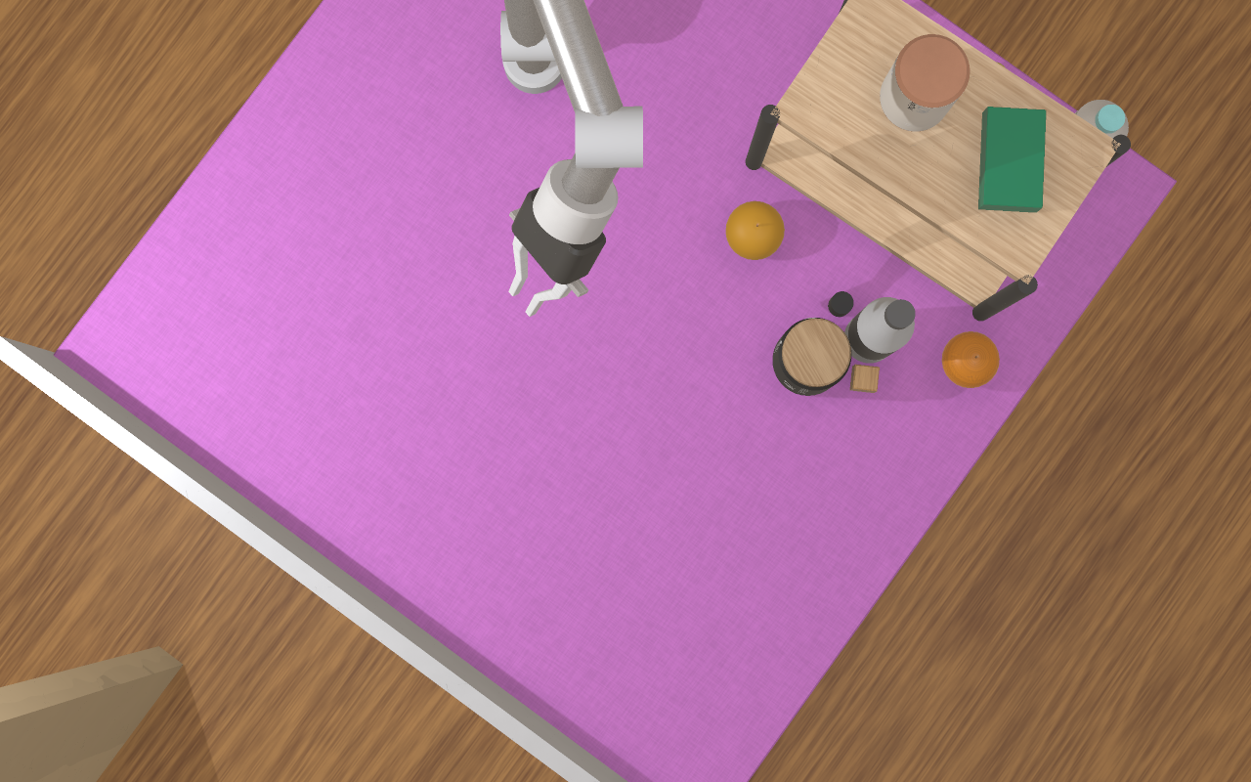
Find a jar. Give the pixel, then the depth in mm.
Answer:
(811, 356), 1885 mm

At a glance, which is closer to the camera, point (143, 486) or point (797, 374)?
point (797, 374)

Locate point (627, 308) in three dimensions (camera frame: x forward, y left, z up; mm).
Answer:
(1993, -3, 98)

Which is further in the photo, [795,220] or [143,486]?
[143,486]

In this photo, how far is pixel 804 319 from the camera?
6.259ft

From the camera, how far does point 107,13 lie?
8.672 ft

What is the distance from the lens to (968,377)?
1934 millimetres

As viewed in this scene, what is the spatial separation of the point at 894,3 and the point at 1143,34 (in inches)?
40.03

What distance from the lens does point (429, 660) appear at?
181.5cm

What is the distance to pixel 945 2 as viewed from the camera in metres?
2.644

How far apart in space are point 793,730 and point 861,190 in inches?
37.08

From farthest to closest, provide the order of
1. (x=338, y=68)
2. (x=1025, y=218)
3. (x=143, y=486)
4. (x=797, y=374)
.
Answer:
(x=143, y=486) > (x=338, y=68) > (x=797, y=374) > (x=1025, y=218)

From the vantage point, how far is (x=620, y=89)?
201.4cm

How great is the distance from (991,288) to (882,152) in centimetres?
29.2

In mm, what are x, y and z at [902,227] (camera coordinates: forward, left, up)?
(1983, -326, 192)

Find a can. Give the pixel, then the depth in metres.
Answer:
(925, 82), 1.664 metres

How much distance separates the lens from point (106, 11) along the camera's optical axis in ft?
8.673

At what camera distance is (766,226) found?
1938mm

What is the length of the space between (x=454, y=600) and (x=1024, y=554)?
101.2 centimetres
